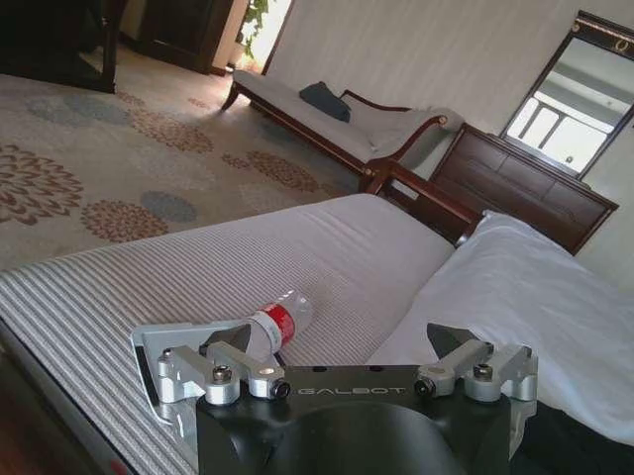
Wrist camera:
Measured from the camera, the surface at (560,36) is 2.89m away.
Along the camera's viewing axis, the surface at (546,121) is 3.00m out.
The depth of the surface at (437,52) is 3.29m.
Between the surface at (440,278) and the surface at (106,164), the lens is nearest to the surface at (440,278).
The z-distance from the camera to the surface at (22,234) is 1.15m.
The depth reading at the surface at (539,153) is 3.06m.
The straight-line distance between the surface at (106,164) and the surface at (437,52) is 2.80m.
